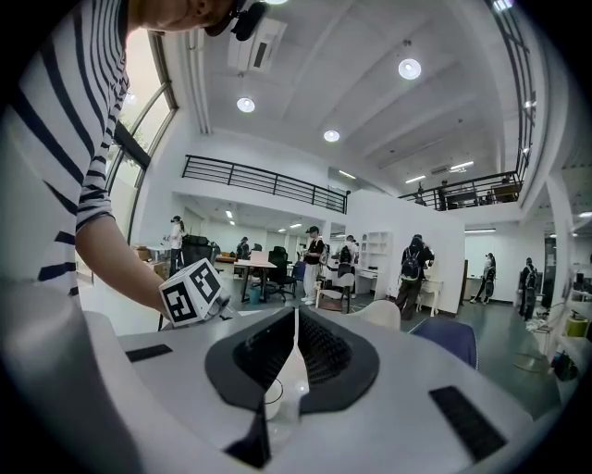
Of pixel (346, 254) and pixel (383, 157), which has the smaller depth?
A) pixel (346, 254)
B) pixel (383, 157)
A) pixel (346, 254)
Is pixel (275, 205) set back farther from the camera than pixel (201, 266)?
A) No
B) Yes
B) Yes
How far off is pixel (205, 320) from whoever took this picture?
A) 0.17 m
B) 0.11 m
C) 0.07 m
A) 0.17 m
Work out how far pixel (320, 166) is from the camera's viewpoint.
A) 4.85 m
B) 14.73 m
C) 2.78 m
D) 8.45 m
A) 4.85 m
Estimate the camera's range to pixel (356, 193).
A) 9.84 m
B) 4.58 m
C) 21.12 m
D) 2.13 m
B) 4.58 m
What is the distance between pixel (320, 166) and pixel (356, 193), measured point to point?
A) 1.06 m
B) 1.68 m
B) 1.68 m
